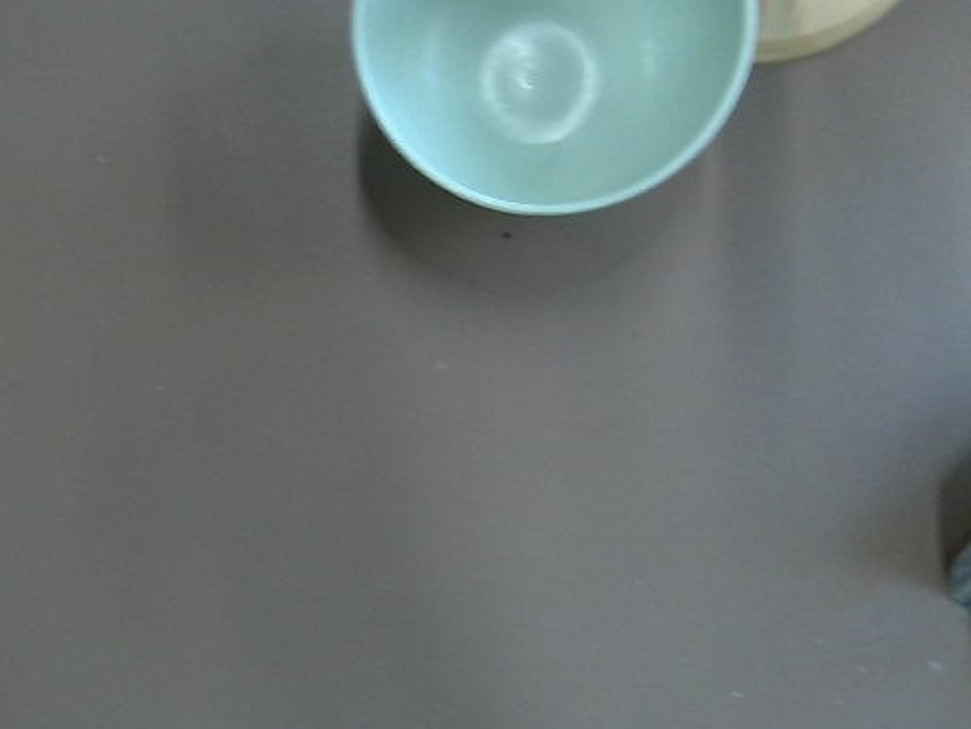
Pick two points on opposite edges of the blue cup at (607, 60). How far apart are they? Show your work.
Physical size ≈ 12.7 cm
Endpoints: (355, 60), (750, 60)
Size in pixels = 750 - 355 = 395 px
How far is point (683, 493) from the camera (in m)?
0.34
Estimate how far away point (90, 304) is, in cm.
36.0
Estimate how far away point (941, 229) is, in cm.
34.4
